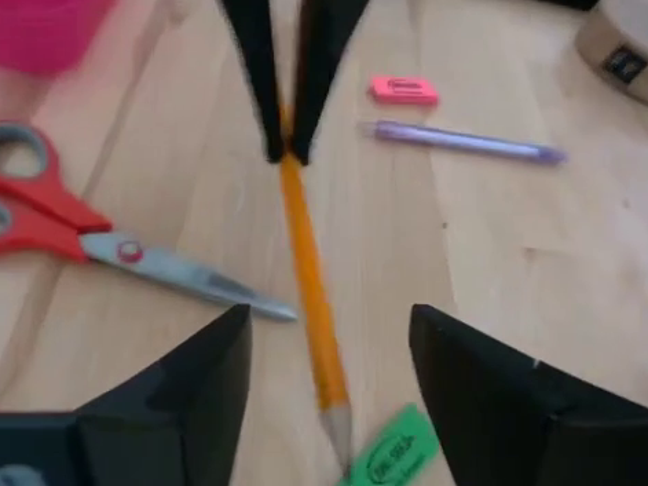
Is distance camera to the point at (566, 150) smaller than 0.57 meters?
Yes.
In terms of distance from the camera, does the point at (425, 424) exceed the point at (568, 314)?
No.
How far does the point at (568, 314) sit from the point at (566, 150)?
0.136 meters.
